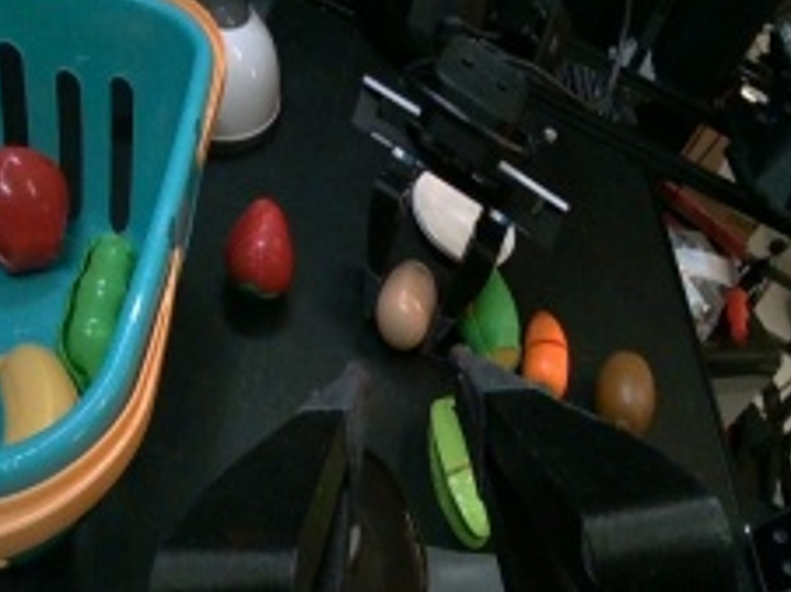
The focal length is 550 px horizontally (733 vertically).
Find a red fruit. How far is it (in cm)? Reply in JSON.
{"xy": [257, 250], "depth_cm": 35.8}
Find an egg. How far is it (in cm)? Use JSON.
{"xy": [624, 390], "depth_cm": 41.7}
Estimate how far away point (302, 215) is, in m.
0.45
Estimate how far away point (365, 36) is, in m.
0.63
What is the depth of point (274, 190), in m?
0.45
